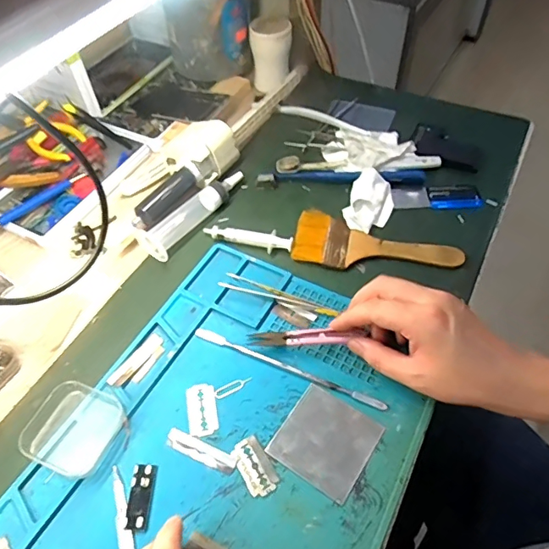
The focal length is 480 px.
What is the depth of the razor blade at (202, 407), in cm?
38.4
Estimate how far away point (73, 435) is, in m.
0.36
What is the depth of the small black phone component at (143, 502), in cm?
34.3
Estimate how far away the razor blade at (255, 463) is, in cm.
35.4
